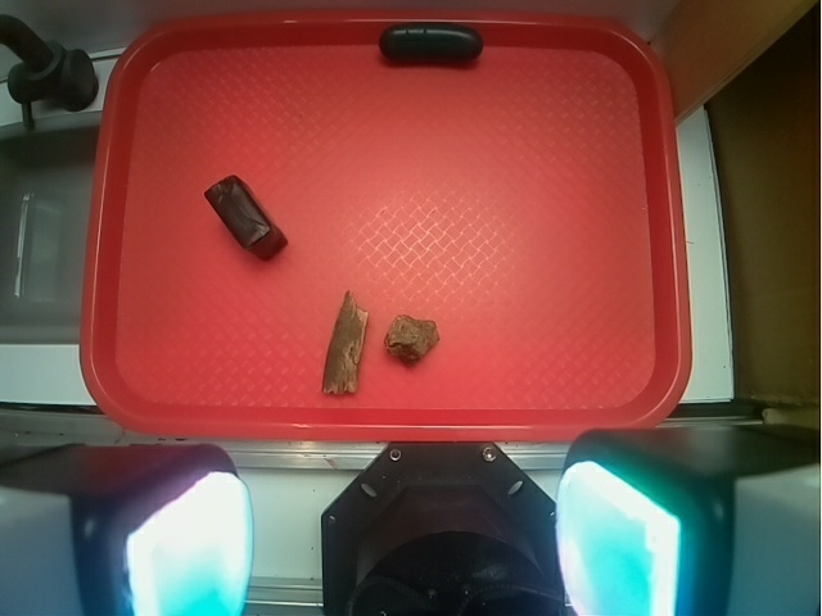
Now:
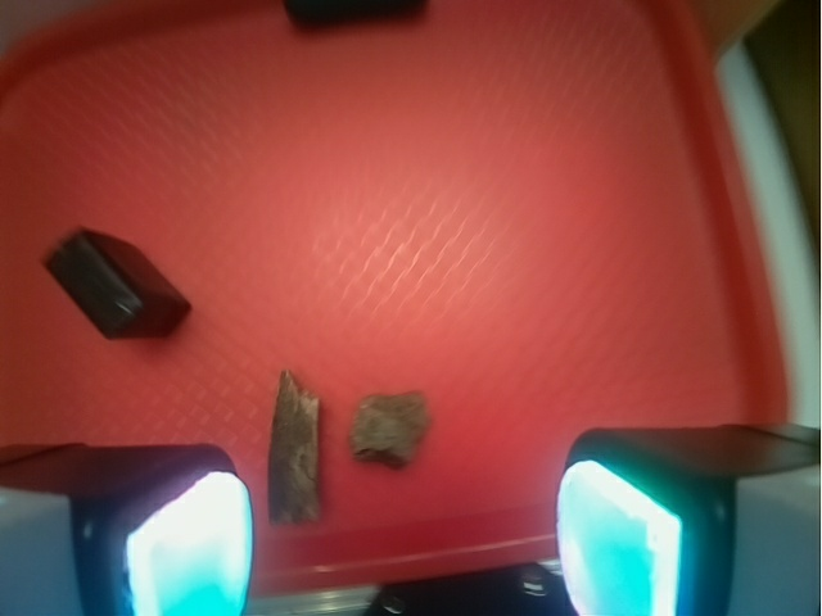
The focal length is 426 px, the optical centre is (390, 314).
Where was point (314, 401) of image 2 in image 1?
[365, 312]
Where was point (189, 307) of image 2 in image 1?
[286, 242]
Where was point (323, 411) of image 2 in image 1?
[369, 321]
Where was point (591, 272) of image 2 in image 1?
[563, 259]
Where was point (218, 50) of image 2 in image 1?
[327, 66]
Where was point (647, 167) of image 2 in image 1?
[615, 192]
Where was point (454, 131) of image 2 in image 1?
[483, 149]
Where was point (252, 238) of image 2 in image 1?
[335, 202]
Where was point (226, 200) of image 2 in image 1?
[321, 174]
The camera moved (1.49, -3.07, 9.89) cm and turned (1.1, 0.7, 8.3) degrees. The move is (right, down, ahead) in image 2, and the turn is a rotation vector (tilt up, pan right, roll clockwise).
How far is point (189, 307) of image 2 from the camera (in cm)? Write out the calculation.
Match in image 1: (286, 242)
Lens distortion: small
Without the rotation = (286, 242) rotated by (-1.1, -0.7, -8.3) degrees = (272, 266)
Parallax in x = 272 - 189 = 83 px
Pixels from centre = 272 - 390 = -118 px
Depth = (focal length * move right - pixels from centre * move ahead) / parallax = (426 * 1.49 - (-118) * 9.89) / 83 = (634.74 - (-1167.02)) / 83 = 1801.76 / 83 = 21.7 cm
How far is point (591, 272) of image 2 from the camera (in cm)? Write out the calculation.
Match in image 1: (563, 259)
Lens distortion: small
Without the rotation = (563, 259) rotated by (-1.1, -0.7, -8.3) degrees = (547, 244)
Parallax in x = 547 - 591 = -44 px
Pixels from centre = 547 - 390 = 157 px
Depth = (focal length * move right - pixels from centre * move ahead) / parallax = (426 * 1.49 - 157 * 9.89) / (-44) = (634.74 - 1552.73) / (-44) = -917.99 / (-44) = 20.9 cm
